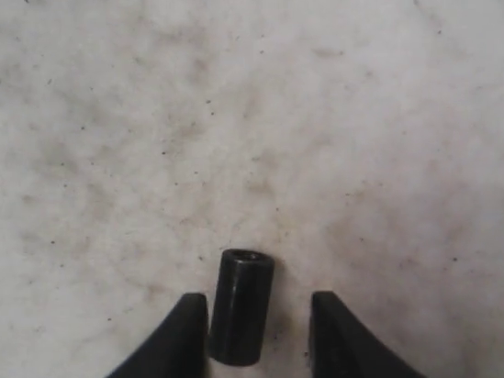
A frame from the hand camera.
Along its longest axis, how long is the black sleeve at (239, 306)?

3.6 centimeters

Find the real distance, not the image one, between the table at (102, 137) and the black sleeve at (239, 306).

7.5 centimeters

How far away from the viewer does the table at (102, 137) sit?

15.7 centimeters

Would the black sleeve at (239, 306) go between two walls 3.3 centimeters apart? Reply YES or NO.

YES

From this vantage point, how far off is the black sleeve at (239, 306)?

14.1 centimeters

